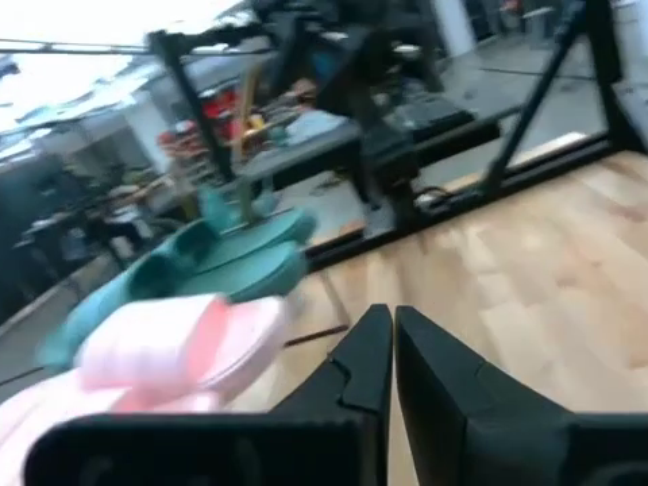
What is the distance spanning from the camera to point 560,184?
0.651 meters

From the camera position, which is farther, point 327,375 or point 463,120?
point 463,120

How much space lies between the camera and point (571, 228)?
1.753ft

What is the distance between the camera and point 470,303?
0.507 meters

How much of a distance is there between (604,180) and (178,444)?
70.9 centimetres

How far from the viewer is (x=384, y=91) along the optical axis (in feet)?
1.323

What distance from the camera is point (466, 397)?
60 mm

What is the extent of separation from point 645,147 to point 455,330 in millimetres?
405

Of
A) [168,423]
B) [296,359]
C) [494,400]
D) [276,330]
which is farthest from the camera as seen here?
[296,359]

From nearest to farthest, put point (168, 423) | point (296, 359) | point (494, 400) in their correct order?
1. point (168, 423)
2. point (494, 400)
3. point (296, 359)

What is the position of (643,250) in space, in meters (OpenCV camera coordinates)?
(0.338, 0.008, 0.438)

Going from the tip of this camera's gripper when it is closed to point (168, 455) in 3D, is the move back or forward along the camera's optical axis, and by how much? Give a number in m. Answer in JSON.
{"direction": "back", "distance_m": 0.072}

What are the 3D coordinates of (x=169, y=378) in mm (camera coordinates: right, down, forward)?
(-87, 77, 252)

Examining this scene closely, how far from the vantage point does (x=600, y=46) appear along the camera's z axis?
0.579 meters

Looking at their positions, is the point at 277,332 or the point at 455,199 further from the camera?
the point at 455,199

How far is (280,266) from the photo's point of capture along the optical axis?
0.376 meters

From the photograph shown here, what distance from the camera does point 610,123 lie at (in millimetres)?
615

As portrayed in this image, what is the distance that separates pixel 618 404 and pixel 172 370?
324 mm

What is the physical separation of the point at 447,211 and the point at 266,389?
39.3 centimetres

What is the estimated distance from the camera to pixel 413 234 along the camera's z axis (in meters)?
0.721

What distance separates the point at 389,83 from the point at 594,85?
399 mm

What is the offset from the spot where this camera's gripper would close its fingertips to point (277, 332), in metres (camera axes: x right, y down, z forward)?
(-0.047, 0.038, 0.176)

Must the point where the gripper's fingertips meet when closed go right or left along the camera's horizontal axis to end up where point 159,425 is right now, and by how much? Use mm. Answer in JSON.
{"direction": "left", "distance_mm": 30}

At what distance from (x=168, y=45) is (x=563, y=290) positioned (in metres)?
0.851

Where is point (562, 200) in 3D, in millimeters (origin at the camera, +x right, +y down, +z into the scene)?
(343, -61, 607)

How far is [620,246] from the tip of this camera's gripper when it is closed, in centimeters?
46.9

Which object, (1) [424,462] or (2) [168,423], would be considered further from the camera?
(1) [424,462]
